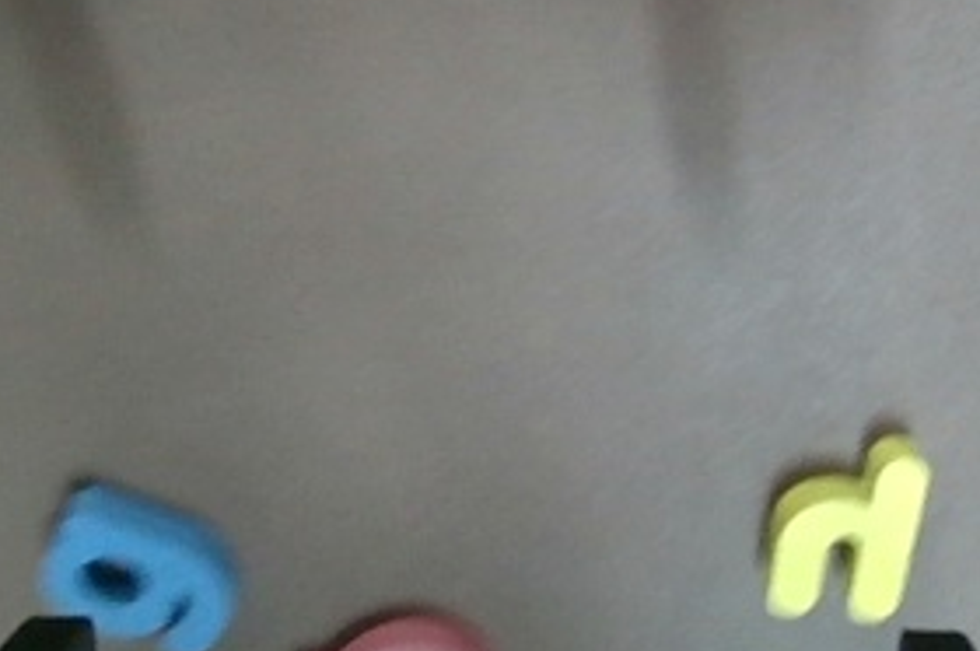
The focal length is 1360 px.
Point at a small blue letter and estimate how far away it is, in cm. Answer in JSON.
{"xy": [134, 568], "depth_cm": 24.4}
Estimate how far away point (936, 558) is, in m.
0.244
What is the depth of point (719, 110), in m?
0.212
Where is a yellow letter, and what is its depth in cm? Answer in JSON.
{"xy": [873, 509], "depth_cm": 23.0}
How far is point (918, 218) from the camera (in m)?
0.219
